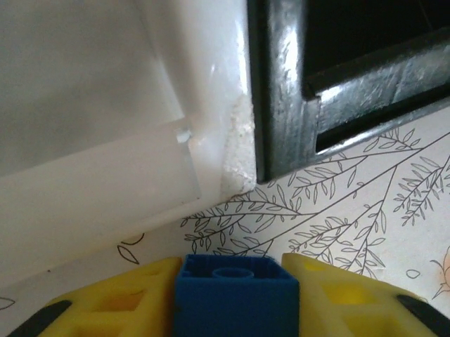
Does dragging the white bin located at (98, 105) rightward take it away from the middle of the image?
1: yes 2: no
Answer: 2
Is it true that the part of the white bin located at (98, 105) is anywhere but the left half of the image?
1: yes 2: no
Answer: 2
